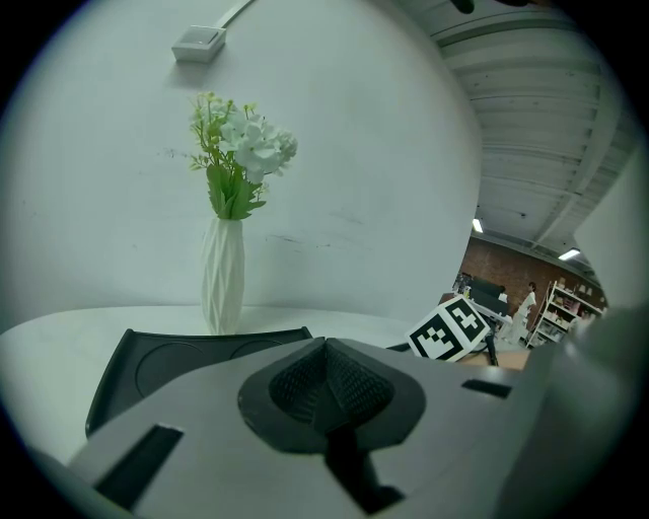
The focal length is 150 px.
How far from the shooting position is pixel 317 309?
1.509 ft

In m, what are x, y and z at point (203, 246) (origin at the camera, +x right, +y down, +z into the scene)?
(-0.173, -0.021, 0.185)

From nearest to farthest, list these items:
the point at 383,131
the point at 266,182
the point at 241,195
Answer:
the point at 241,195, the point at 266,182, the point at 383,131

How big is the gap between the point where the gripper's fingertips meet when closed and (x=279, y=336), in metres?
0.128

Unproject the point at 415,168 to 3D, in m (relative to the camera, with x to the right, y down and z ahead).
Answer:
(0.346, -0.354, 0.482)

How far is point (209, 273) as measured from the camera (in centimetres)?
18.4

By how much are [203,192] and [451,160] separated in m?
1.098

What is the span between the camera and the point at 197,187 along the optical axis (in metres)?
0.226

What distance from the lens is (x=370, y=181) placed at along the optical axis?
0.407m

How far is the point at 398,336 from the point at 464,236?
1.207 m

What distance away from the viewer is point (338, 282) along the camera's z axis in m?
0.464

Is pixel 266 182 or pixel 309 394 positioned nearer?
pixel 309 394

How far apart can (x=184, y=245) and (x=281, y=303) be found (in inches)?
10.47

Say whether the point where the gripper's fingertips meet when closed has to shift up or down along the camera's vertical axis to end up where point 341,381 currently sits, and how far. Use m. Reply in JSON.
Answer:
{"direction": "down", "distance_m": 0.024}

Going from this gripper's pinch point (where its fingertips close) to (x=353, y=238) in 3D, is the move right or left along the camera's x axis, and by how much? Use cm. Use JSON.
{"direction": "right", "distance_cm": 7.7}

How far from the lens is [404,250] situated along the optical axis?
0.585 meters

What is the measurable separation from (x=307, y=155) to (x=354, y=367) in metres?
0.383

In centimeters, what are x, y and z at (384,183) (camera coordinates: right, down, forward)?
(19.0, -24.4, 43.3)

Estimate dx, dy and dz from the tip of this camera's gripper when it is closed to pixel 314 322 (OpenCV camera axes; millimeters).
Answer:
(-32, 99, 253)

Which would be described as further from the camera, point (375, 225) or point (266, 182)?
point (375, 225)

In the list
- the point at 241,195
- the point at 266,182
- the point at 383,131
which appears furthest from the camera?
the point at 383,131

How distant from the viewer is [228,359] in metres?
0.141

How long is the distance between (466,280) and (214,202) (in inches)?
137.26

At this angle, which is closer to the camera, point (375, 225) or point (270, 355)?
point (270, 355)

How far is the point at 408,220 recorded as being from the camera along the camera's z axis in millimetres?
542

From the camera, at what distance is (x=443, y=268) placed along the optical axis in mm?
894

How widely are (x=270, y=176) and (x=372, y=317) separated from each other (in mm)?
476
